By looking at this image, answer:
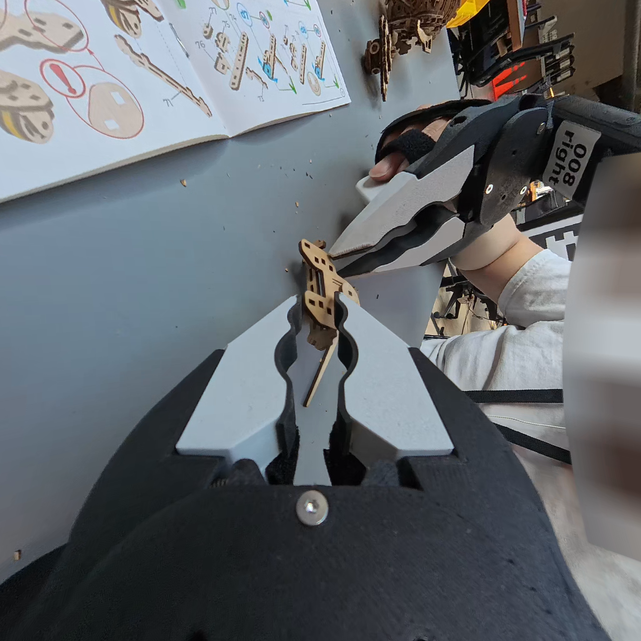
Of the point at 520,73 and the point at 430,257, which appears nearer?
the point at 430,257

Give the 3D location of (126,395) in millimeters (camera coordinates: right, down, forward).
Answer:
(-74, 29, 103)

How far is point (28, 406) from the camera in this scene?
0.083 metres

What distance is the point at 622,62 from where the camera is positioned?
4460mm

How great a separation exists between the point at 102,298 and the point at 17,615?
9.0 cm

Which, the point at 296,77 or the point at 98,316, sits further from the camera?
the point at 296,77

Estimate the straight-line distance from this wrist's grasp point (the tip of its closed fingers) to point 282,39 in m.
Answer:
0.170

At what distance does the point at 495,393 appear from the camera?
32.1cm

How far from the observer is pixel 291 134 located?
0.181 meters

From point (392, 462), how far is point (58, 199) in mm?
132

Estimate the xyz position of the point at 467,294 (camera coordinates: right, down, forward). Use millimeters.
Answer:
(1525, -265, 2789)

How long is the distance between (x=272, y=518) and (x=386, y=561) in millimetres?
20

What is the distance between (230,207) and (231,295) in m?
0.047

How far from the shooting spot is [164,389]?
113 mm

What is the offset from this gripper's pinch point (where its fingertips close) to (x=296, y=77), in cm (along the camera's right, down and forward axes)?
(-1.6, -15.0, 2.9)

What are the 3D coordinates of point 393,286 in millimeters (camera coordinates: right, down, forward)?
(76, -35, 282)

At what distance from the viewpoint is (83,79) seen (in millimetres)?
90

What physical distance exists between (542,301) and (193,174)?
1.494 feet

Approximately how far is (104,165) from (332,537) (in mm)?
130

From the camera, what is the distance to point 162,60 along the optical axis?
11.0 centimetres

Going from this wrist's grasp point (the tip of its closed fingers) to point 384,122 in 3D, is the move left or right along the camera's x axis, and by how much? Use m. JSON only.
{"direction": "right", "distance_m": 0.069}

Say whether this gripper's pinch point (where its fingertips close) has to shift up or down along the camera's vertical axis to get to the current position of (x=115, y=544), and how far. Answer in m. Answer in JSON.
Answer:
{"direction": "down", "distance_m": 0.055}

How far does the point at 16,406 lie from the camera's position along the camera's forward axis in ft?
0.268

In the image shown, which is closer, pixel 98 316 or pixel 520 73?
pixel 98 316

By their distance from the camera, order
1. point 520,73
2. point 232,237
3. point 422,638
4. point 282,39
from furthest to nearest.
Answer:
point 520,73 → point 282,39 → point 232,237 → point 422,638

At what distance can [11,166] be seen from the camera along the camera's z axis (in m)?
0.079

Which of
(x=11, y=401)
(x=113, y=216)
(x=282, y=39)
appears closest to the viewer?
(x=11, y=401)
